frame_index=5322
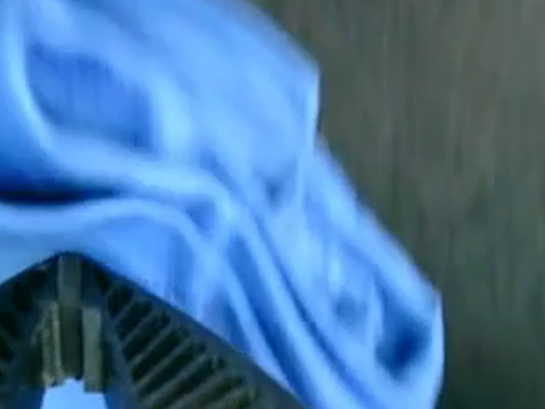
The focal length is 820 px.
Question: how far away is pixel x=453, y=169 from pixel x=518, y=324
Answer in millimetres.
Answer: 31

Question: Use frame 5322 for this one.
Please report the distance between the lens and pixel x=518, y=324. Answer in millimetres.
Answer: 158

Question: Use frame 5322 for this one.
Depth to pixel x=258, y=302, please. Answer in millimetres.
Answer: 141

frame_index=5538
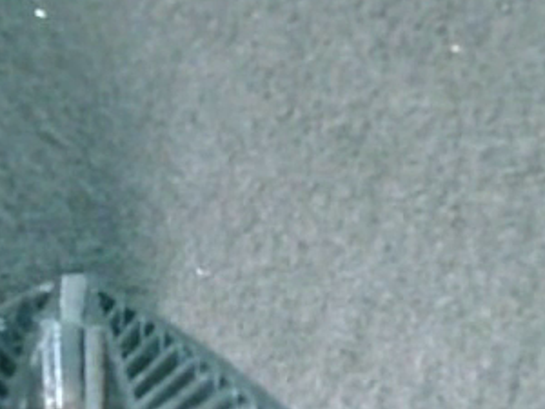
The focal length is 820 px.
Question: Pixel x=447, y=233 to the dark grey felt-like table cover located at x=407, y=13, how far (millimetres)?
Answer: 37

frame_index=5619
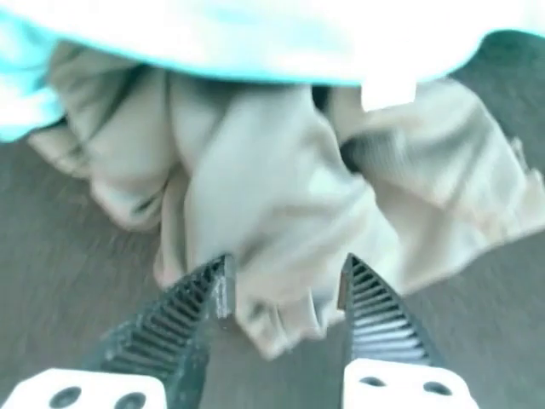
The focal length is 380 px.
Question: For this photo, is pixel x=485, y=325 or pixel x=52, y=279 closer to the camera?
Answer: pixel x=485, y=325

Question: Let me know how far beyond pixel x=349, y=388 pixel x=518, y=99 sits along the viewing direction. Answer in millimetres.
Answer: 80

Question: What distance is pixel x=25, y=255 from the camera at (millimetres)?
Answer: 203

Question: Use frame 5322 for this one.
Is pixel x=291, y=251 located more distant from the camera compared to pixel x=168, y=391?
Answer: Yes

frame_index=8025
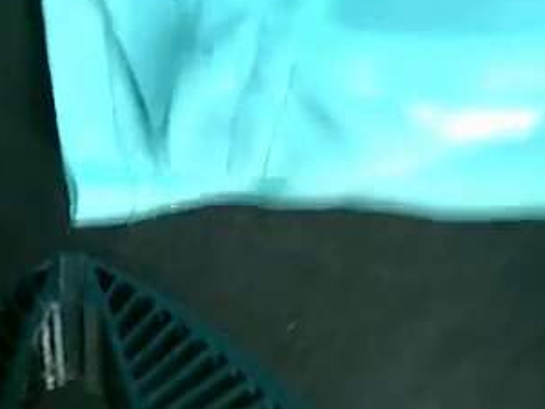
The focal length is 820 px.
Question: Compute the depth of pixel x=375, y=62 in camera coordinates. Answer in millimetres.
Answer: 172

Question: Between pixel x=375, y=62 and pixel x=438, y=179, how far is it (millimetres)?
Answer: 31

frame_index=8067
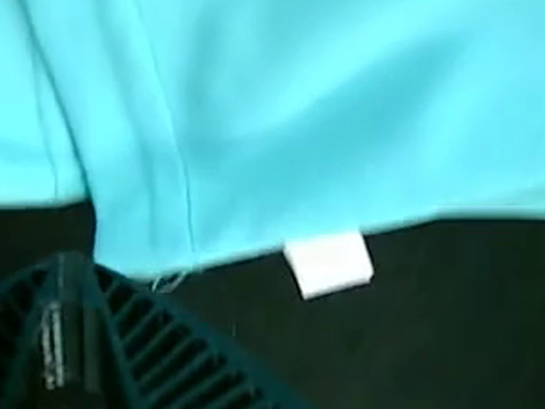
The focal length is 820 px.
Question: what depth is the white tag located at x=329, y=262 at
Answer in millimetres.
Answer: 188

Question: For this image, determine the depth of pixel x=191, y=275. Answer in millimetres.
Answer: 185

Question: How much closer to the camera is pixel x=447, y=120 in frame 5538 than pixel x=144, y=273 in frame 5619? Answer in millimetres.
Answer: 49

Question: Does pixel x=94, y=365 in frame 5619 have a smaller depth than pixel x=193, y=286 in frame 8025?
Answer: Yes

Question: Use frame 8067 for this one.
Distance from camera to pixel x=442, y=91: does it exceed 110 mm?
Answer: Yes

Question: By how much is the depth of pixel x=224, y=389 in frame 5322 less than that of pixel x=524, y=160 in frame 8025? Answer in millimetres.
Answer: 85

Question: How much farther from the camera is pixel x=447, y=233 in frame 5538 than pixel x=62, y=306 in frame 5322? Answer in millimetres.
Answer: 24

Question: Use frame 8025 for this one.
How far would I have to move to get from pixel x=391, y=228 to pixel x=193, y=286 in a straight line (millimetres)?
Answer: 47

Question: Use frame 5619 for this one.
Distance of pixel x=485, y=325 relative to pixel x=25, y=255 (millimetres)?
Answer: 226

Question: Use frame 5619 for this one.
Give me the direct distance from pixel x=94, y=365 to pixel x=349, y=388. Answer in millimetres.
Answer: 50

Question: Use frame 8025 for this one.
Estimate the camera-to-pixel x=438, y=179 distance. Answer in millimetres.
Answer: 186

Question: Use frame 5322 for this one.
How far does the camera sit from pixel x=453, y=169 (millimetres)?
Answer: 153

